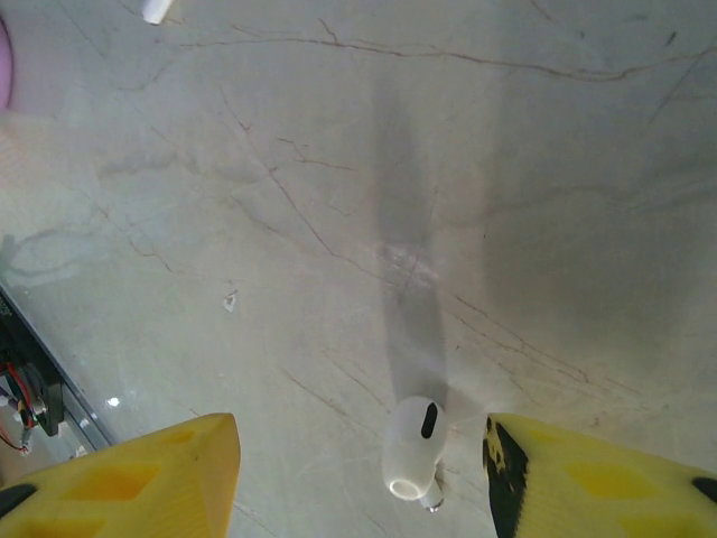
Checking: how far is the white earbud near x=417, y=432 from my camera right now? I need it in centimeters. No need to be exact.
11 centimeters
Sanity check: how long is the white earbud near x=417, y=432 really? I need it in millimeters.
24 millimeters
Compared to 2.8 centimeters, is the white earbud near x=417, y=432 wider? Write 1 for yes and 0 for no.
0
